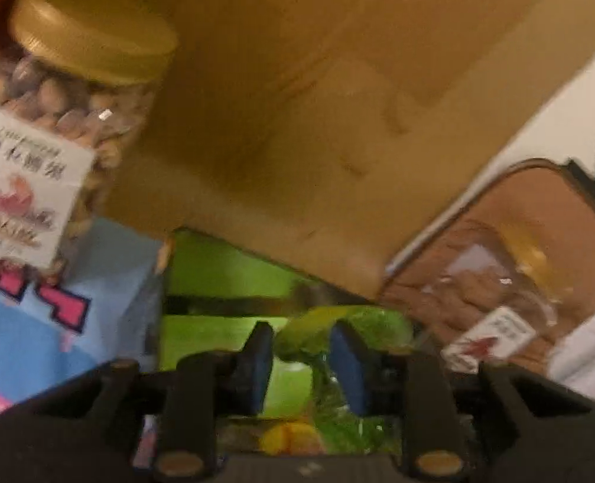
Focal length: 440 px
What's the distance between the point @ (358, 31) and the point at (254, 272)?
Around 7.2 inches
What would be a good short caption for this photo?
Gripper near a green item and gold-lidded jars
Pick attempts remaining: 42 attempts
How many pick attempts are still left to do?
There are 42 attempts left.
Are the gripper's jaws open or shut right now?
Open
whats closer to the camera the point @ (358, 31) or the point at (98, 22)
The point at (98, 22)
What is the true 3D distance from the point at (256, 115) to the point at (98, 22)?
Around 6.8 inches
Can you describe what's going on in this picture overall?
A dark gripper reaches in from the bottom of the frame toward a crinkly green item in front of a green, dark-edged shape. A clear jar with a gold lid, full of nut-like pieces, is at the upper left, and a brownish container with a similar-looking jar in it is on the right. Behind them is a brown wood-like surface, with a blue and pink patterned area at the lower left.
